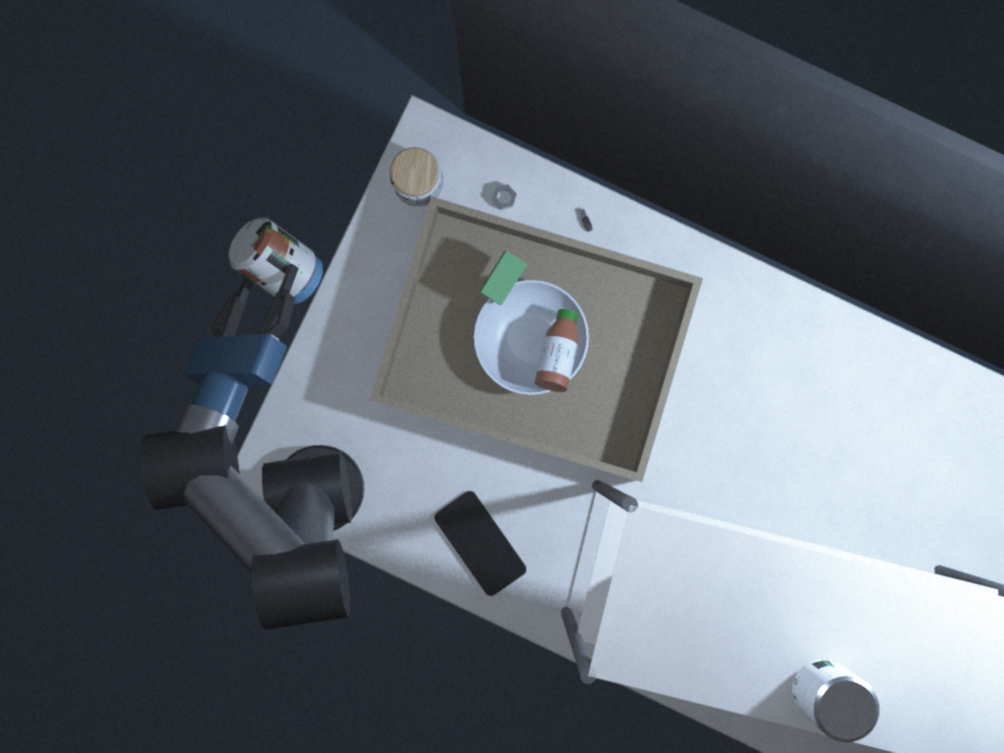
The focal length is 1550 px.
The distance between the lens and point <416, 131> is 2.27m.
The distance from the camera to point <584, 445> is 2.25m.
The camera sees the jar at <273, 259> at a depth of 2.04m.
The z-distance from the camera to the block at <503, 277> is 2.18m.
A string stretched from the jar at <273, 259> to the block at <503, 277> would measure 0.33m.
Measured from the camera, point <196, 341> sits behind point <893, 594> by 1.43m.
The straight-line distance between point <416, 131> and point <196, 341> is 1.01m.
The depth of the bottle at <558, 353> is 2.17m.
